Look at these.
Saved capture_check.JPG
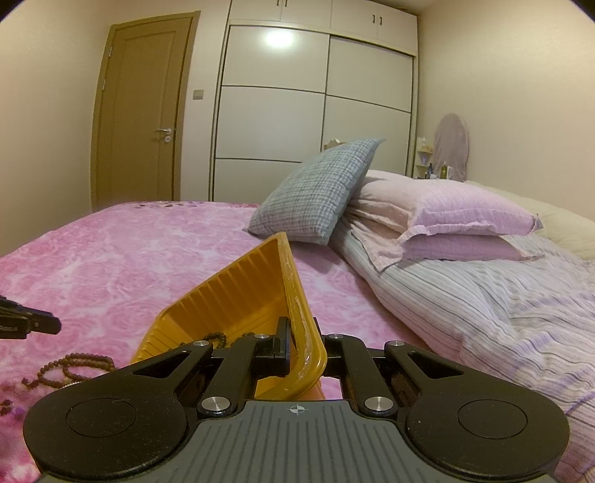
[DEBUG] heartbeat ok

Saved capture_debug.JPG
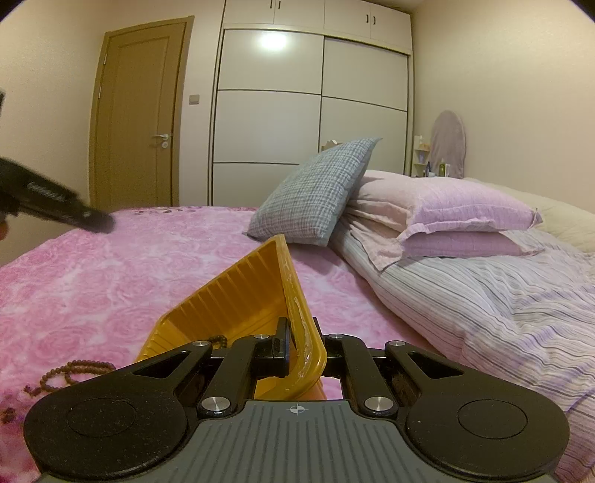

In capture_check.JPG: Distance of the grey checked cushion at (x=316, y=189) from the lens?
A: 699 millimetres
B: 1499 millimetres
A: 699 millimetres
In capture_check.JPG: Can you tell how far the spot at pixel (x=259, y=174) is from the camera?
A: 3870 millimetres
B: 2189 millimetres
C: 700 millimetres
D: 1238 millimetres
B: 2189 millimetres
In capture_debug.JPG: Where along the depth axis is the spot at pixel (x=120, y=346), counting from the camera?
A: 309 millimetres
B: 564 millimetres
A: 309 millimetres
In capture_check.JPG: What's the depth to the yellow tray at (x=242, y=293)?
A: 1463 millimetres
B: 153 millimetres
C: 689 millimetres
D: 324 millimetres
D: 324 millimetres
